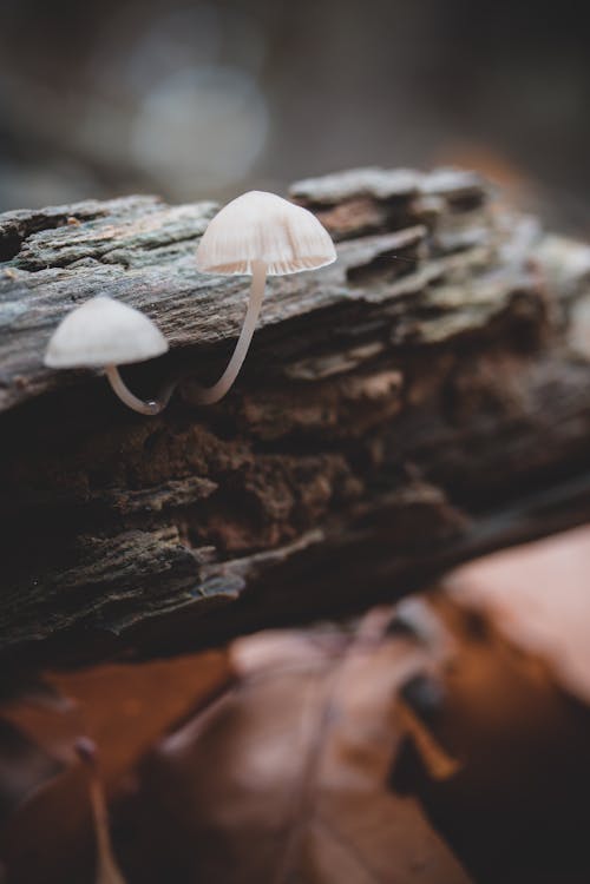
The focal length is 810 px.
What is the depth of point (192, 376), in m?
0.102
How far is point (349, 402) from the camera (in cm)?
11.6
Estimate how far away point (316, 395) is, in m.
0.113
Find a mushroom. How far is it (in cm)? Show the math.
Position in the image: (259, 256)
Opposite edges: (204, 402), (280, 197)
Apparent size = sqrt((280 - 204)^2 + (402 - 197)^2) = 219 px
True size: about 2.5 cm
Distance from the camera = focal length * true size / apparent size = 810 * 2.5 / 219 = 9.2 cm
